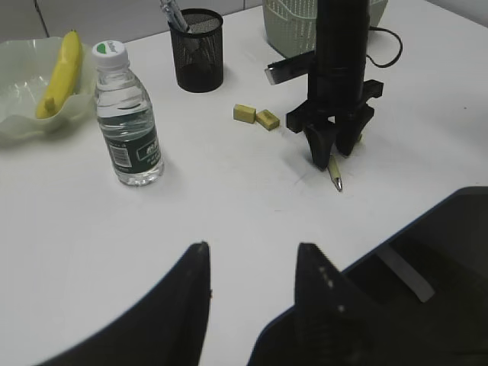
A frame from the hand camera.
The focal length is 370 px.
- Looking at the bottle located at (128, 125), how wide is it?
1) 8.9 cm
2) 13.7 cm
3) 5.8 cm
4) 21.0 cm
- 3)
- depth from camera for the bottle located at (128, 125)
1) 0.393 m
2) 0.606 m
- 1)
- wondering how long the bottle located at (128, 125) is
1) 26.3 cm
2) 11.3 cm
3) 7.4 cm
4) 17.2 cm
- 4)
